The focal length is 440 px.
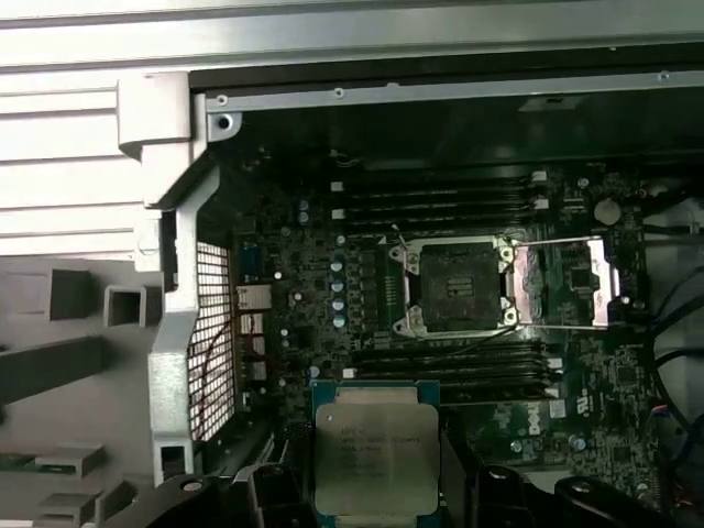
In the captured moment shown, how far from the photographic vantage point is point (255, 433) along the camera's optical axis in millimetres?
284

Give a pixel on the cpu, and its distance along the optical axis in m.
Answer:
(377, 448), 0.149 m

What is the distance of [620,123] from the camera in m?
0.253

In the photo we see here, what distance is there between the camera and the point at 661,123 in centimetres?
25.5

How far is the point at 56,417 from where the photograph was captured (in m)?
0.345

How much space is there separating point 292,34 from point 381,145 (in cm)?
16.3

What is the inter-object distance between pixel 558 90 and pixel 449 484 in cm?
16.0

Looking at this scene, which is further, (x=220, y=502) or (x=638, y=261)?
(x=638, y=261)

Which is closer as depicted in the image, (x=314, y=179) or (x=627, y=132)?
(x=627, y=132)

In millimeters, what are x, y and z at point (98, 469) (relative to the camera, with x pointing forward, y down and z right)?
(342, 159, -199)

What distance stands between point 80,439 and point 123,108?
0.284 m

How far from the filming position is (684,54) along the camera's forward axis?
7.13 inches

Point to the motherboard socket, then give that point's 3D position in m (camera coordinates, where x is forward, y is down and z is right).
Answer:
(453, 288), at (0.327, 0.015, 0.078)

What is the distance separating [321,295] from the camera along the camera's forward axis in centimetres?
32.9

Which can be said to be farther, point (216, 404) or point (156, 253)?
point (216, 404)

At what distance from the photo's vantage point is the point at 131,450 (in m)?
0.343

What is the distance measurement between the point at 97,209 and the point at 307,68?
0.856 feet

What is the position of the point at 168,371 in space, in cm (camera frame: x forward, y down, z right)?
(18.0, 4.2, -7.5)

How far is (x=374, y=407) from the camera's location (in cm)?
15.1
